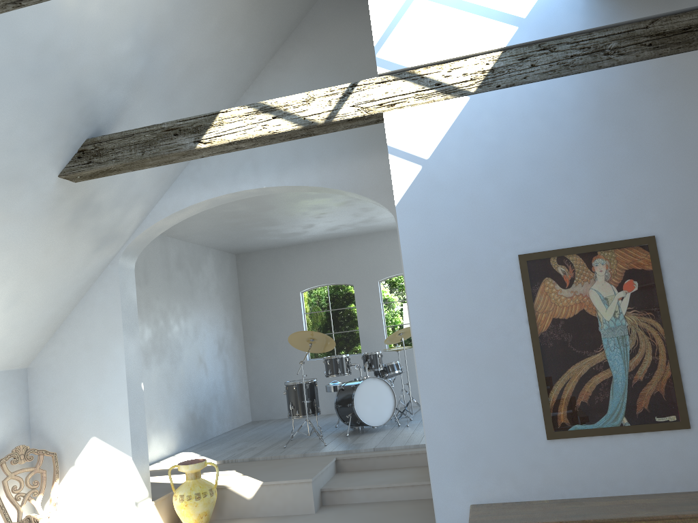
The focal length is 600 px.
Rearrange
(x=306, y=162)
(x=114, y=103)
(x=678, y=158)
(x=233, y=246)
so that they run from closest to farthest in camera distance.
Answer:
1. (x=678, y=158)
2. (x=114, y=103)
3. (x=306, y=162)
4. (x=233, y=246)

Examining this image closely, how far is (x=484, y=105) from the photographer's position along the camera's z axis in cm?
363

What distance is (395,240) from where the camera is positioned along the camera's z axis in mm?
10206

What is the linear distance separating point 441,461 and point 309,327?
7.12 meters

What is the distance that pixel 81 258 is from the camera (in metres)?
5.14

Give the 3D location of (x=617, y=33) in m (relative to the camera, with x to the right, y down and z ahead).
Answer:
(1.56, -1.33, 3.51)

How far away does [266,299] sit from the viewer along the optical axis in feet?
34.8

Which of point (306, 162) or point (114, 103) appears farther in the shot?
point (306, 162)

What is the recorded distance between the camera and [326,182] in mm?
5144

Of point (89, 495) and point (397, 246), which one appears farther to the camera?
point (397, 246)

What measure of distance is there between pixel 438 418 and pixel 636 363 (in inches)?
44.4

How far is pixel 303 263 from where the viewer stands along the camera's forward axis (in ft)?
34.6

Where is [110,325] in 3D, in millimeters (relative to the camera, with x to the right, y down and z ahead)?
(-2162, 583, 5469)

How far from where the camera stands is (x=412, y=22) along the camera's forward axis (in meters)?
3.78

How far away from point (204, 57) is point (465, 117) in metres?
2.19

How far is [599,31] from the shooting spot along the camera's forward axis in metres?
3.53

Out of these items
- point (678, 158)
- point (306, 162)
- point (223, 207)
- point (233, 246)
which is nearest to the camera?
point (678, 158)

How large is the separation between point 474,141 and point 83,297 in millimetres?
3883

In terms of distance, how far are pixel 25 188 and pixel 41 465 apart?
278 centimetres

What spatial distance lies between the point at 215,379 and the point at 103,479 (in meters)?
4.00

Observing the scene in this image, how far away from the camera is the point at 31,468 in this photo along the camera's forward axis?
17.2 feet

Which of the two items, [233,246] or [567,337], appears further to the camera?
[233,246]

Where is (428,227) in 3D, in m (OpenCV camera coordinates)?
(0.48, -0.20, 3.63)
